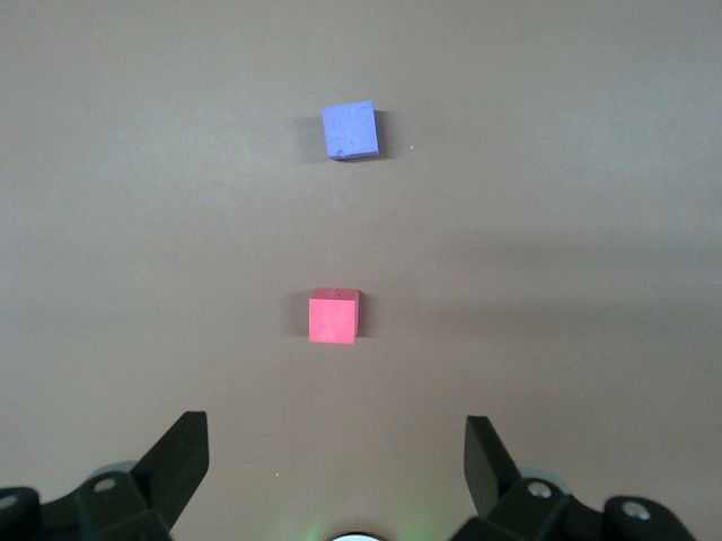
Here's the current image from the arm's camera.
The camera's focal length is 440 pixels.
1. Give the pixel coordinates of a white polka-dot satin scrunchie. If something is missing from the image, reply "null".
null
2. Point to the pinkish-red cube. If something is missing from the image, reply "null".
column 334, row 317
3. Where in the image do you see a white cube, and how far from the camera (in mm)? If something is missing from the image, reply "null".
null
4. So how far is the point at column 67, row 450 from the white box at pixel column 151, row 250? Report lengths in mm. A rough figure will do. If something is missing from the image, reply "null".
null
5. Can you see the purple-blue cube? Reply YES or NO.
YES.
6. Tell me whether the point at column 663, row 136 is closer to the camera than the point at column 424, row 433. Reply YES or NO.
YES.
7. between the point at column 496, row 77 and the point at column 172, row 358 which is further from camera
The point at column 172, row 358.
